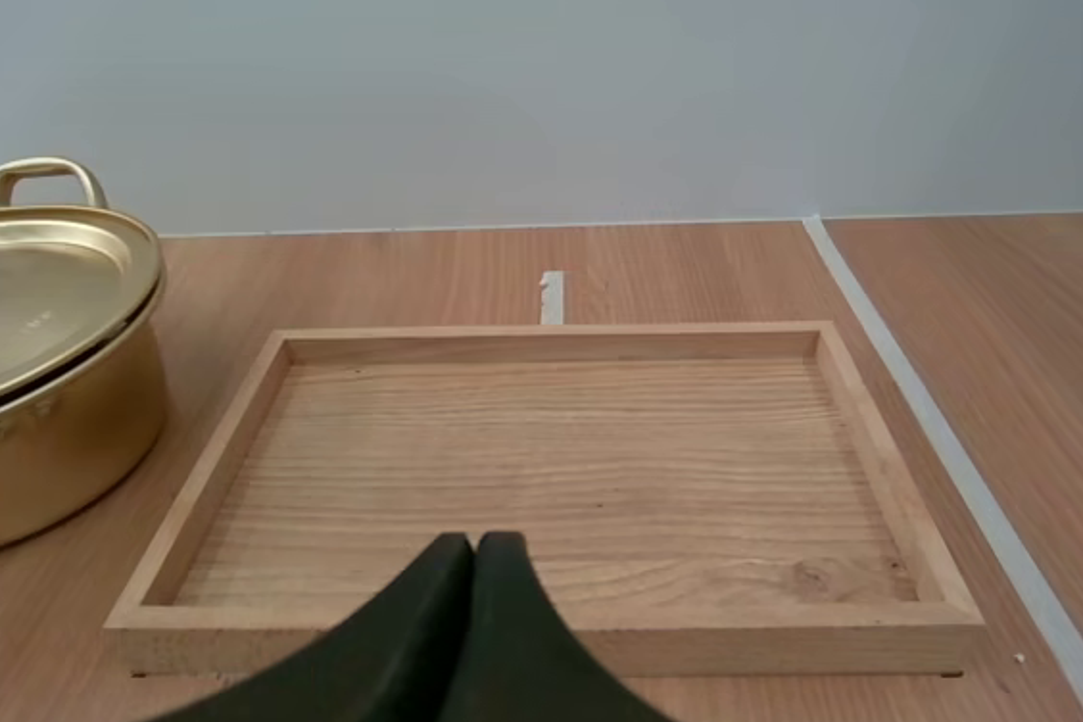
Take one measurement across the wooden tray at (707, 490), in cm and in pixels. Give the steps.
Real span ≈ 26.0 cm
Edges: (174, 506), (919, 496)
Apparent span = √((919 − 174)² + (506 − 496)²) = 745 px
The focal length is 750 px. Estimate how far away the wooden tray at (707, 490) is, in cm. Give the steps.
Depth = focal length × real span ÷ apparent span = 750 × 26.0 ÷ 745 = 26.2 cm
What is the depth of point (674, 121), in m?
0.43
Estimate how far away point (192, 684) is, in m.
0.23
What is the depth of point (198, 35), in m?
0.41
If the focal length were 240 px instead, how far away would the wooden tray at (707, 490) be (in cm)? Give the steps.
Depth = focal length × real span ÷ apparent span = 240 × 26.0 ÷ 745 = 8.4 cm
